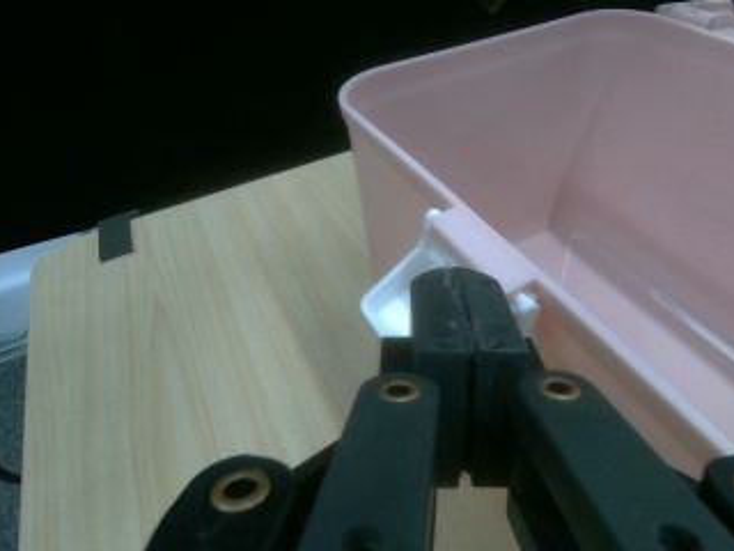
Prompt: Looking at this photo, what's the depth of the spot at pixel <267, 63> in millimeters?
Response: About 539 mm

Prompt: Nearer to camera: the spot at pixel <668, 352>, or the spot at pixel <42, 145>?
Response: The spot at pixel <668, 352>

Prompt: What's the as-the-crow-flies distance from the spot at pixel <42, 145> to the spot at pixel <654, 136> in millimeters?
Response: About 490 mm

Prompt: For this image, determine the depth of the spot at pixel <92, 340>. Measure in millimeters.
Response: About 283 mm

